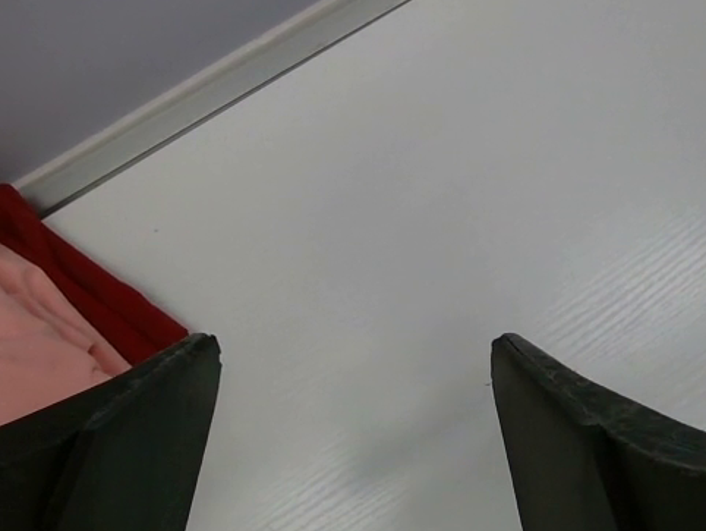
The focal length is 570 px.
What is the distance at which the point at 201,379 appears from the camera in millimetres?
113

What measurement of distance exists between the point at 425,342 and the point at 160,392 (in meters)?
0.226

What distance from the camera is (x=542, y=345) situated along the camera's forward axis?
1.002ft

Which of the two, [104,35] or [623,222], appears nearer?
[623,222]

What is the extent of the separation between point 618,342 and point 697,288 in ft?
0.174

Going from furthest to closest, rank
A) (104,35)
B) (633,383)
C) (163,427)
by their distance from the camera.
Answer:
(104,35), (633,383), (163,427)

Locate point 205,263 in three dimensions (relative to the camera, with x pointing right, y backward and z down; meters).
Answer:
(-0.089, -0.350, -0.001)

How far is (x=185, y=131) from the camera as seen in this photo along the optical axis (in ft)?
1.253

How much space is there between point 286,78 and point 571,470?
35.2 centimetres

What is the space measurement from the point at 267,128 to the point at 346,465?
0.211 metres

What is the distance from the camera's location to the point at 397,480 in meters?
0.298

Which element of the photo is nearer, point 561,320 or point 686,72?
point 561,320

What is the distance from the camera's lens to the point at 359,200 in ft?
1.134

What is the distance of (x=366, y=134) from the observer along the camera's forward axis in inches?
14.08

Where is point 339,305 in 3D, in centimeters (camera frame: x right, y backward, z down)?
(-0.8, -33.0, 2.3)

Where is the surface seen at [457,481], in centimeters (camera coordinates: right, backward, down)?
(5.4, -29.3, 11.2)

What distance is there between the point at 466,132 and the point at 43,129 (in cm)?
26.9

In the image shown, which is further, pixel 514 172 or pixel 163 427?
pixel 514 172

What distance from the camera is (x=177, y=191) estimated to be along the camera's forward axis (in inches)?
14.44

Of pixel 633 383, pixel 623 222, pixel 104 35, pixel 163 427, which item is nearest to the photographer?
pixel 163 427

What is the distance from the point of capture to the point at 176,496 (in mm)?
99

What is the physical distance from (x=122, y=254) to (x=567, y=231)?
268 millimetres

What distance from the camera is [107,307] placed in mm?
331
